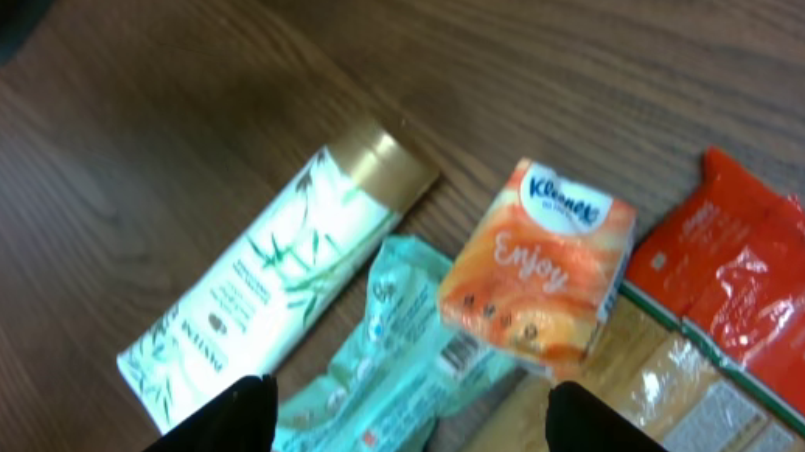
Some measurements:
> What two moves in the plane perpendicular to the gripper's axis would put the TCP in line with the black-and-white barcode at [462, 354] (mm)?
21 millimeters to the right / 67 millimeters down
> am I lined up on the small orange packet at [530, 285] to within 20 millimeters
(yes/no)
no
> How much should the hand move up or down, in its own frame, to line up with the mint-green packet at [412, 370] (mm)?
74 millimeters down
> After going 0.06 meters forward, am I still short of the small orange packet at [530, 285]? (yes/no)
yes
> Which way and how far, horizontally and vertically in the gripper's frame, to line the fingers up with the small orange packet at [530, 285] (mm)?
45 millimeters to the right / 29 millimeters down
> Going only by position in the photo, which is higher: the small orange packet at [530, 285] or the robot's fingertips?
the small orange packet at [530, 285]
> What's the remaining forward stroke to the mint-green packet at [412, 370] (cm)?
9.5 centimeters
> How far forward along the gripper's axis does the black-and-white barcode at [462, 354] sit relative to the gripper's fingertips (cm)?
9.7 centimeters
